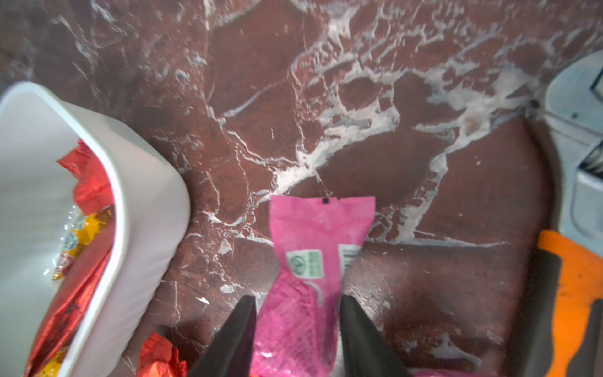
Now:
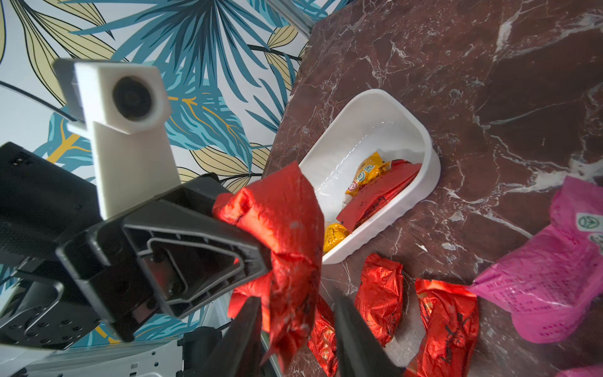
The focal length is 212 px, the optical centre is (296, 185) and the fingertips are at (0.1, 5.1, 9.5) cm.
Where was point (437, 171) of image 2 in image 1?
[184, 194]
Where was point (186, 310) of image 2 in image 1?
out of view
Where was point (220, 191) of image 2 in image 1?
out of view
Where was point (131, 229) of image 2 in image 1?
out of view
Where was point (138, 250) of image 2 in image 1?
out of view
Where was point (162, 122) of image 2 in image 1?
out of view
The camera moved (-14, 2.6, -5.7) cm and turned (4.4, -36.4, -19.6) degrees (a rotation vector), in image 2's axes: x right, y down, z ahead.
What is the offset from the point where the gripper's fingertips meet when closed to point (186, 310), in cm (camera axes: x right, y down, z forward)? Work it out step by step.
Match in image 1: out of view, so can't triangulate
Depth by eye ≈ 12.3 cm
Right of the camera ≈ -6.4 cm
Down from the camera ≈ 6.8 cm
From the fingertips = (right, down, depth) − fingertips = (-6.4, 6.8, 12.3) − (0.1, 5.1, 9.5) = (-6.5, 1.7, 2.8) cm
Would the fingertips close on that exact spot? no
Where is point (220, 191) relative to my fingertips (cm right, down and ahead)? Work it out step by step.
Match in image 1: out of view, so can't triangulate
Depth by eye ≈ 13.6 cm
Right of the camera = (x − centre x) × depth ÷ focal length = (220 − 296) × 13.6 ÷ 212 = -4.9 cm
Down from the camera = (y − centre y) × depth ÷ focal length = (191 − 185) × 13.6 ÷ 212 = 0.4 cm
From the fingertips = (right, down, depth) − fingertips = (-4.9, 0.4, 13.6) − (0.1, 5.1, 9.5) = (-5.0, -4.7, 4.1) cm
Would the fingertips close on that exact spot? no
